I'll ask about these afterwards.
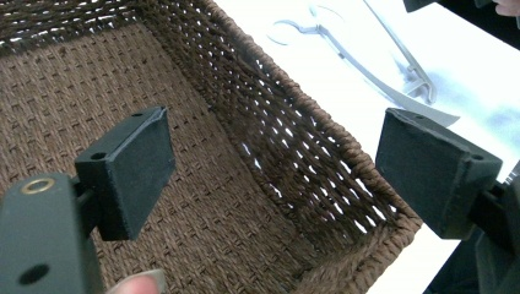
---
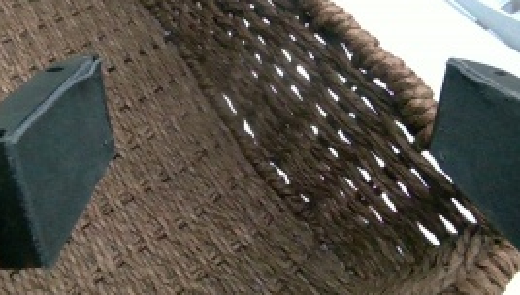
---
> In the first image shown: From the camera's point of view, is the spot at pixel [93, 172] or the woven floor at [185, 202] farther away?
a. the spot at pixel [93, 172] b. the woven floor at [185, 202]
b
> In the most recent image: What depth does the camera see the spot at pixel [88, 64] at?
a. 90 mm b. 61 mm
a
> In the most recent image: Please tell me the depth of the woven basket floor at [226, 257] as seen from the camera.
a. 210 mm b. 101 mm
a
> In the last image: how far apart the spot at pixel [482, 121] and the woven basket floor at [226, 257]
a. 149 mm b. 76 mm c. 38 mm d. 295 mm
a
